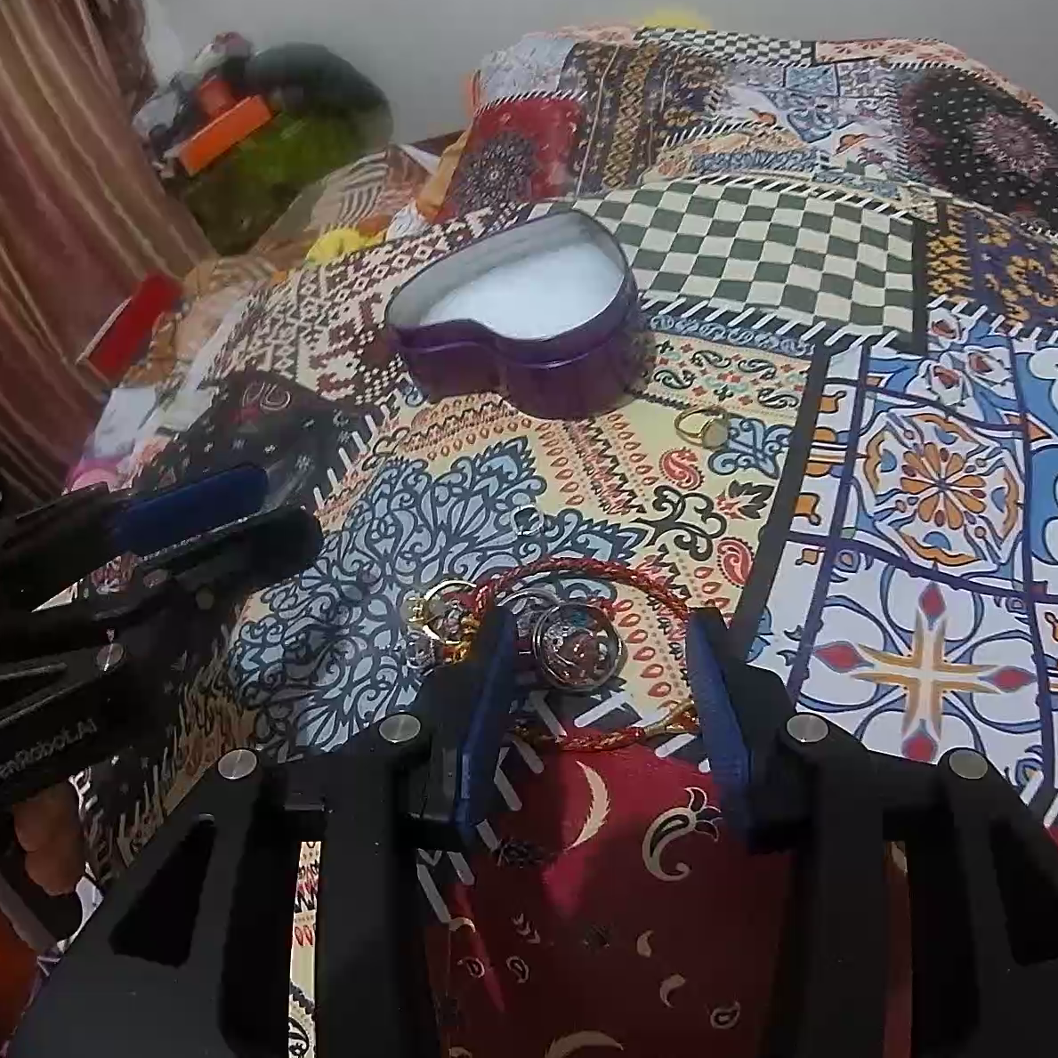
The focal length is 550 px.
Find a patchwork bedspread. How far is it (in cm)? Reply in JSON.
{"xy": [968, 480], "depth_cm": 14.9}
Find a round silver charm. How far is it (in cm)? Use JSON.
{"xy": [576, 640], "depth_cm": 13.6}
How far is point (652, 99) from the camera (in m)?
0.484
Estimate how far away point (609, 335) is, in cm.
17.9
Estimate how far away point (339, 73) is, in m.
1.129
